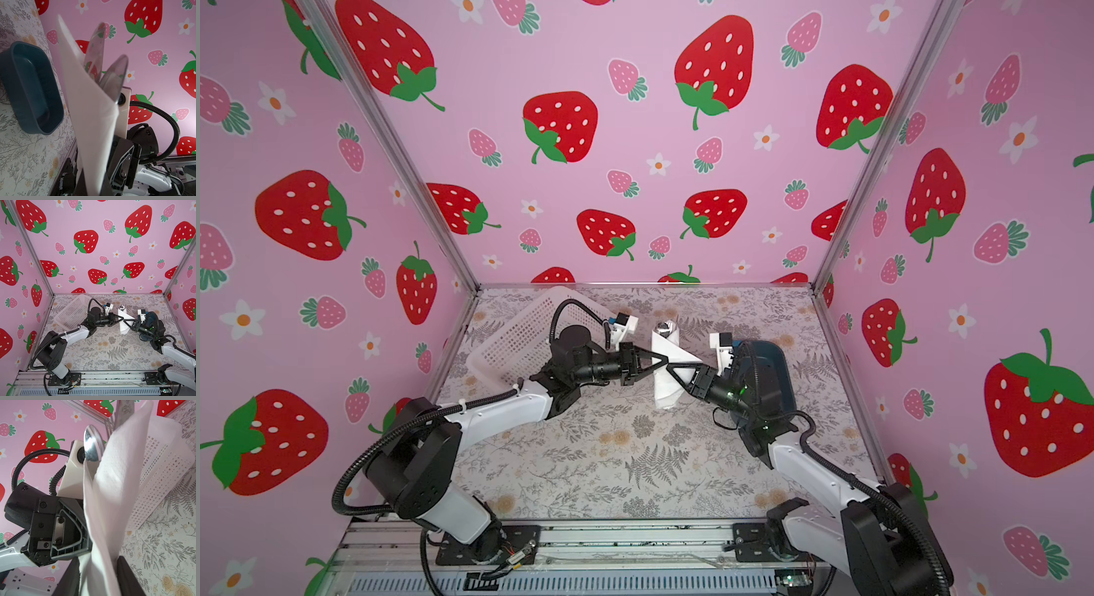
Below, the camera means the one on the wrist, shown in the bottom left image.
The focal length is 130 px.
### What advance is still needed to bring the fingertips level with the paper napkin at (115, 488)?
2.1 centimetres.

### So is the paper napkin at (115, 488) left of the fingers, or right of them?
Right.

